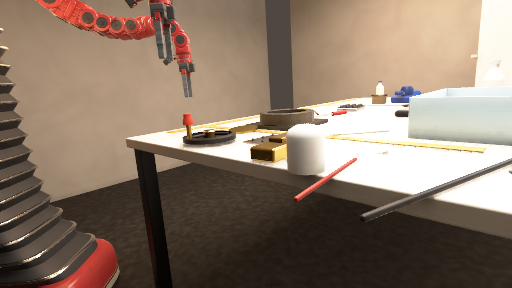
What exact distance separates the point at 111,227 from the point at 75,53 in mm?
1664

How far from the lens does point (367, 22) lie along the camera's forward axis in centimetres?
335.1

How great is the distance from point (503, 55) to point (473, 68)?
815 millimetres

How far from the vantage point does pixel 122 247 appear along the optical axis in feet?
5.757

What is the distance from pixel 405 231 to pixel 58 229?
6.014 feet

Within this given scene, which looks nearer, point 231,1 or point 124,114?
point 124,114

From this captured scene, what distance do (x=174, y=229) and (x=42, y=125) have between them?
1601mm

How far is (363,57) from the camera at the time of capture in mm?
3459

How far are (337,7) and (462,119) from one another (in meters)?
3.289

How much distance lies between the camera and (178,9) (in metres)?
3.326

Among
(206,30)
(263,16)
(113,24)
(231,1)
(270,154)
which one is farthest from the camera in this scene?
(263,16)

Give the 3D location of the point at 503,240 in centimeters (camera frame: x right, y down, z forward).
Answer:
(136.2, 53.1, 157.6)

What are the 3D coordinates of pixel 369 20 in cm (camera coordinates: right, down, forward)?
(132.1, -143.7, 333.2)

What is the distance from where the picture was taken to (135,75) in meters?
3.037

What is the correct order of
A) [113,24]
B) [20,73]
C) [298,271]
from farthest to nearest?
[20,73] > [298,271] > [113,24]

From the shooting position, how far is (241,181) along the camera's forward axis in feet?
9.264

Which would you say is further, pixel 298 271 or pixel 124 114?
pixel 124 114

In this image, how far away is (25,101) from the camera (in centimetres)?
239.4

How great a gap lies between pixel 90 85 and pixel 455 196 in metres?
3.043

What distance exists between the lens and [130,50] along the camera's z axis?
297.5cm

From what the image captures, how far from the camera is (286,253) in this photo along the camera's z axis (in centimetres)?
158.5

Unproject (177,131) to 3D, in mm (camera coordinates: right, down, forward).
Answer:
(-342, -54, 1246)

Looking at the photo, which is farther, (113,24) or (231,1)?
(231,1)
